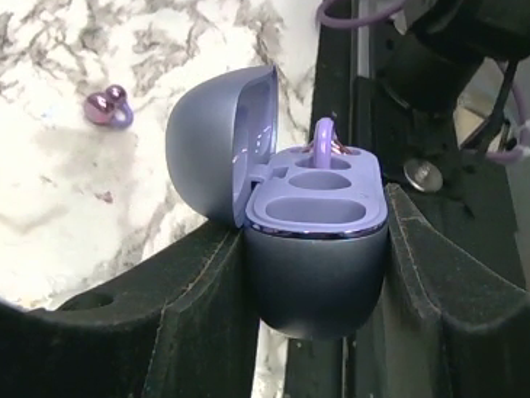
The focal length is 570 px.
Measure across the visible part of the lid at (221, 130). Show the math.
Actual size ≈ 2.7 cm
Edges: (221, 76), (221, 220)
Apparent size = 220 − 76 = 144 px
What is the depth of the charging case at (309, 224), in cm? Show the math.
Actual size ≈ 5.3 cm
Edges: (213, 79), (369, 315)
Apparent size = √((369 − 213)² + (315 − 79)²) = 283 px
Depth = focal length × actual size ÷ apparent size = 570 × 5.3 ÷ 283 = 10.7 cm
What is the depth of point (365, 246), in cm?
9.9
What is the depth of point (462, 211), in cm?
39.8
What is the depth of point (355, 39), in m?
0.496
